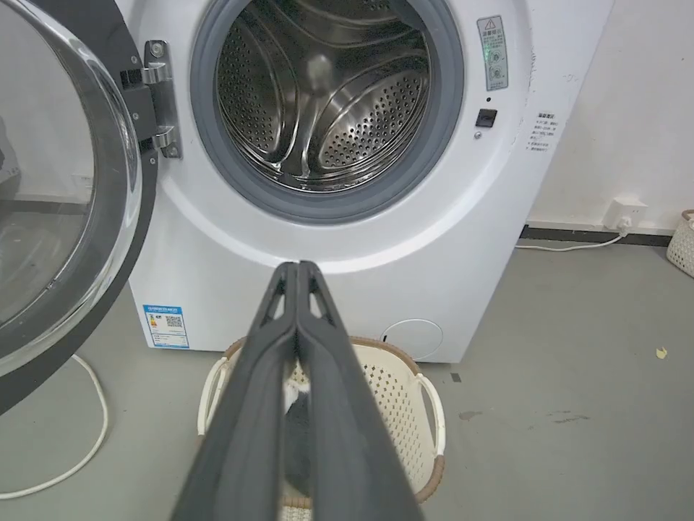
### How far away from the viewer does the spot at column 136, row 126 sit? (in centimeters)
37.1 centimeters

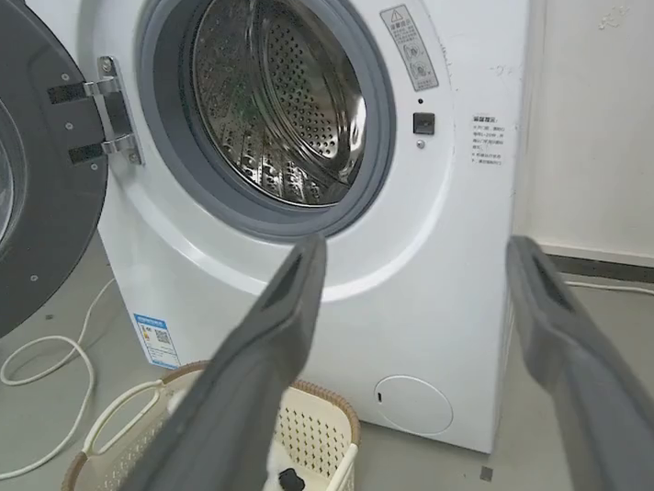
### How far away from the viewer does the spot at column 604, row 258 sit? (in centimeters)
92.5 centimeters

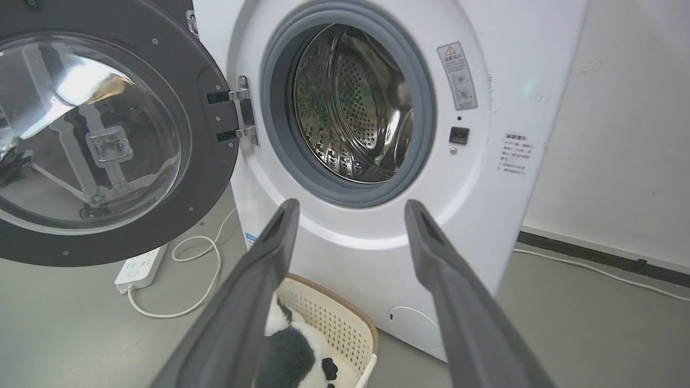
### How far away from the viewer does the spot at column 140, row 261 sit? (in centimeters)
81.8 centimeters

